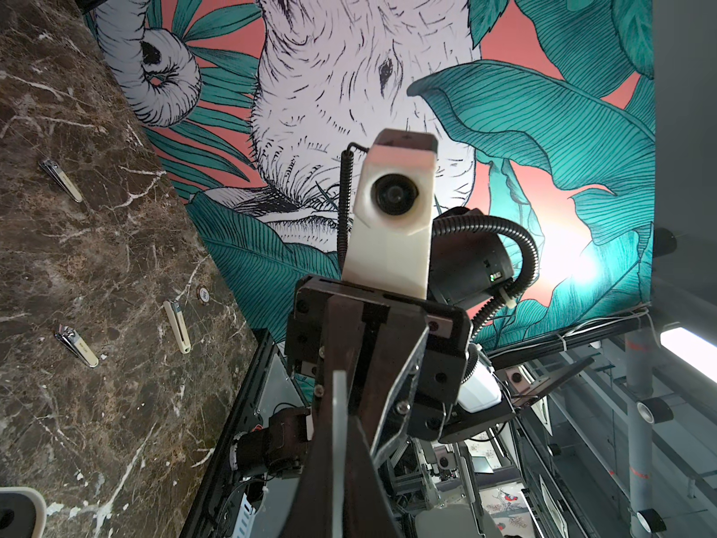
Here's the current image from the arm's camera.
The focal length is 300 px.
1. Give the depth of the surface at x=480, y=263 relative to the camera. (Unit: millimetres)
Approximately 224 mm.
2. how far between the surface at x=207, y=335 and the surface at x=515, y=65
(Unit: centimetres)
About 75.0 cm apart.
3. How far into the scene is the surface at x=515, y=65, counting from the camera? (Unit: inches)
It's 23.0 in away.
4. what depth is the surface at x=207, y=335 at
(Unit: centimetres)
Looks like 54.9 cm.
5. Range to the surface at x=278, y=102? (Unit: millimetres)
It's 593 mm away.
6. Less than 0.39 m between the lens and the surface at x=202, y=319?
No
